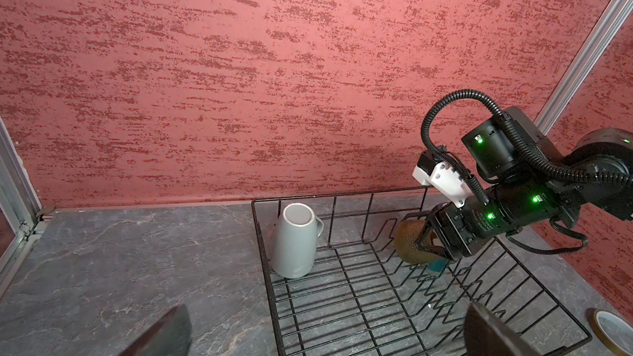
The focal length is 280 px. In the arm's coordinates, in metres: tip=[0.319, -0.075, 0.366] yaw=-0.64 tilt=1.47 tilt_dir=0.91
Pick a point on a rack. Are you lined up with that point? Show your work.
Rack: pixel (368, 320)
Going straight down, the gripper lands: below the image
Gap right in the image ~ 0.150 m
Gap up in the image ~ 0.212 m
Image right, in the arm's axes = (cos(yaw), sin(yaw)) = (cos(-0.64), sin(-0.64)) = (0.802, -0.597)
Image up, in the arm's axes = (-sin(yaw), cos(yaw)) = (0.597, 0.802)
Move = gap right * image right + gap up * image up = 0.150 * (0.802, -0.597) + 0.212 * (0.597, 0.802) = (0.247, 0.080) m
New position = tip + move = (0.319, -0.075) + (0.247, 0.080) = (0.566, 0.005) m
Length of the move = sqrt(0.247**2 + 0.080**2) = 0.260 m
Lined up (within 0.02 m)? 0.260 >= 0.02, so no
